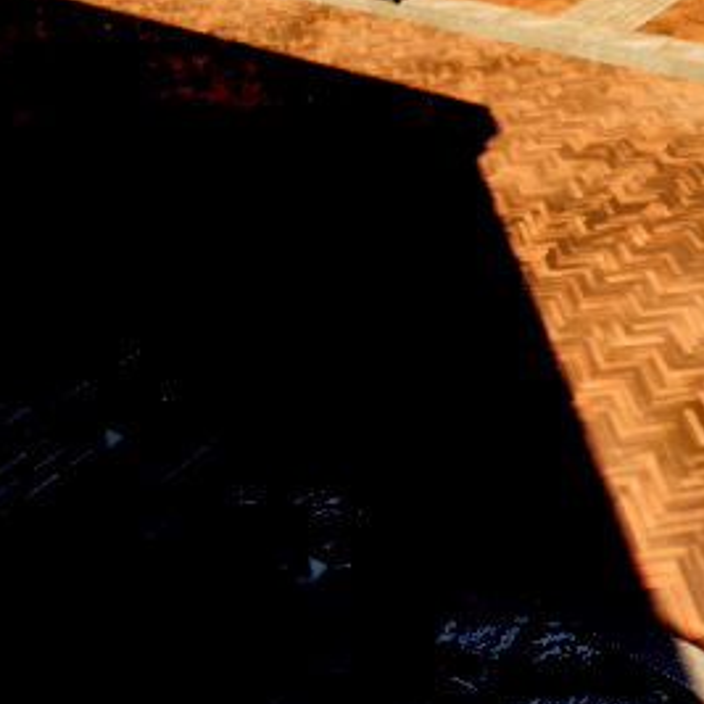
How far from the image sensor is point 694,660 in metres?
4.16

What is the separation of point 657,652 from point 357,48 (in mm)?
9748

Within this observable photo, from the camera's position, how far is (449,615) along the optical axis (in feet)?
15.2

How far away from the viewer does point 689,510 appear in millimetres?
5067

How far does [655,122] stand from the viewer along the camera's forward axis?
9204 millimetres

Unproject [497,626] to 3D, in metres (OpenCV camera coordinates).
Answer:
(0.81, 1.48, 4.52)

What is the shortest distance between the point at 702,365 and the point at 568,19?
292 inches

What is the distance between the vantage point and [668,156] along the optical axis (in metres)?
8.56

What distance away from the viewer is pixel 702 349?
20.3ft

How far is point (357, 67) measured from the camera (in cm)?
1137

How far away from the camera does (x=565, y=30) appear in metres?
11.3

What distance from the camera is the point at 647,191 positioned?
8.07m

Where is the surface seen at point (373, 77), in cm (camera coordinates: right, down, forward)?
(34, -359, 1103)

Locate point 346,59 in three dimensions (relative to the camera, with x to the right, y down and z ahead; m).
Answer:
(0.00, -4.03, 11.63)

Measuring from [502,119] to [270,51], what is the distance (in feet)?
13.4
